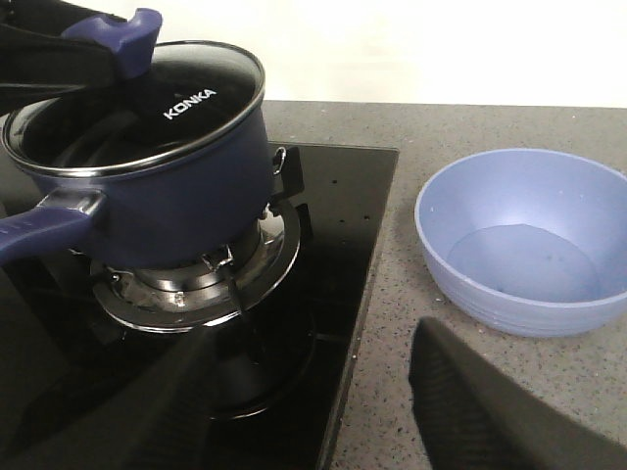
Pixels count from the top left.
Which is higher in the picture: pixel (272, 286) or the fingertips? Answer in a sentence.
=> In the picture, pixel (272, 286) appears higher than the fingertips.
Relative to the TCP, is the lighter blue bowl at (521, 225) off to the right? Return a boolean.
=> True
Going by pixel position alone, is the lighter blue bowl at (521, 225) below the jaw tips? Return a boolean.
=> False.
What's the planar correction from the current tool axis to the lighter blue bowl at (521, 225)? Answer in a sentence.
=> The alignment correction needed for the lighter blue bowl at (521, 225) in the gripper's frame is 16.1 cm to the right and 6.1 cm down.
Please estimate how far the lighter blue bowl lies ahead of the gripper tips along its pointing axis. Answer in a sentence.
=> To be level with the lighter blue bowl, the gripper must still advance 24.9 cm.
